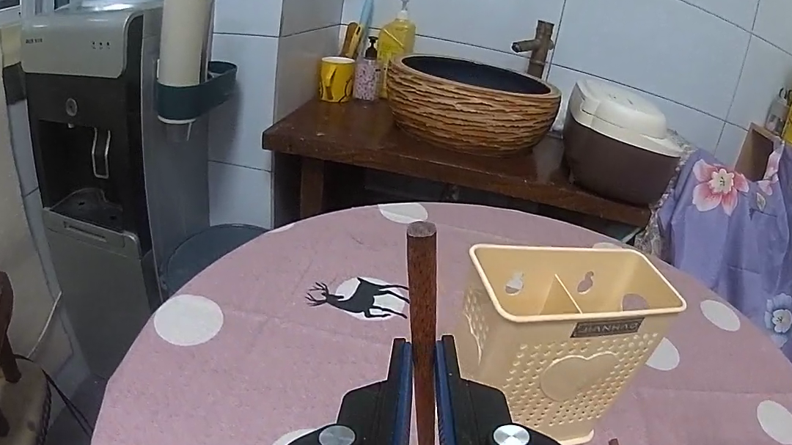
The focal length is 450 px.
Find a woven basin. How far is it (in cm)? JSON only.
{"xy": [452, 103], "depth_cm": 79.7}
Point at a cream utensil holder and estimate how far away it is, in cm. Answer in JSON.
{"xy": [554, 328], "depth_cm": 23.7}
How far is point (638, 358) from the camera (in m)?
0.279
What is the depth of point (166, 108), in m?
0.653
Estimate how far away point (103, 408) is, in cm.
27.0
